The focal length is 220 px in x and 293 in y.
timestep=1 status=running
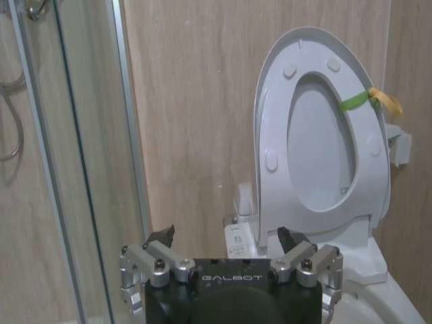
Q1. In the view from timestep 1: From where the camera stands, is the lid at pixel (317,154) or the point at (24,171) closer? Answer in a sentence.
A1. The nearer to the camera, of the lid at pixel (317,154) and the point at (24,171), is the lid at pixel (317,154).

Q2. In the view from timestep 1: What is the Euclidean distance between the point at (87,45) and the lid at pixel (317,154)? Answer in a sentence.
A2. The lid at pixel (317,154) lies at a distance from the point at (87,45) of about 81.4 centimetres.

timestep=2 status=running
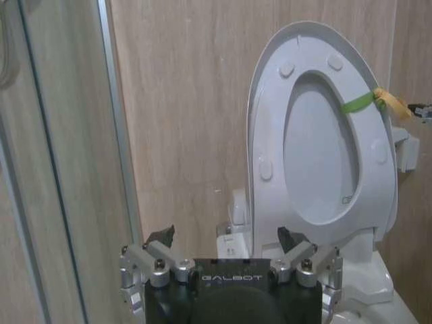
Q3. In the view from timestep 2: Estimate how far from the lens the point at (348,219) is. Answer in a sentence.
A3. The range from the camera to the point at (348,219) is 57.8 centimetres.

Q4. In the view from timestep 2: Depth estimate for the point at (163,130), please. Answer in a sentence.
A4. In camera coordinates, the point at (163,130) has a depth of 87.1 centimetres.

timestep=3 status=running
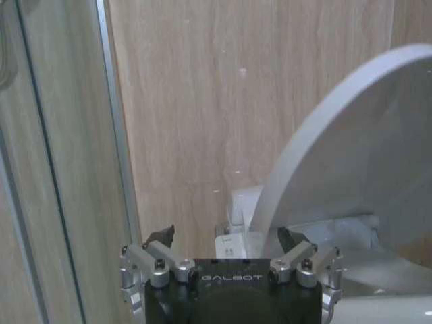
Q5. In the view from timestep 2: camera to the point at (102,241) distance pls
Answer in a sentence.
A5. The range from the camera to the point at (102,241) is 70.7 centimetres.

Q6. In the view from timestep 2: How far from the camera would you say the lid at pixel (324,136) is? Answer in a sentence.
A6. The lid at pixel (324,136) is at a depth of 62.0 centimetres.

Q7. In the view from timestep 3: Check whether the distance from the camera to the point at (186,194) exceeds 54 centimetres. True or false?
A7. True

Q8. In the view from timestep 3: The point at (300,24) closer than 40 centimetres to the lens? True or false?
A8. False

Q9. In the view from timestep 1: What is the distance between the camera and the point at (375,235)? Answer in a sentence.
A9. The distance from the camera to the point at (375,235) comes out to 107.4 centimetres.

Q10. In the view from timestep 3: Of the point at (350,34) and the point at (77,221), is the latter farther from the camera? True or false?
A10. False

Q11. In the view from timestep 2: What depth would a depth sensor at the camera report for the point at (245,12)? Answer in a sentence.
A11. The z-distance from the camera to the point at (245,12) is 80.6 centimetres.

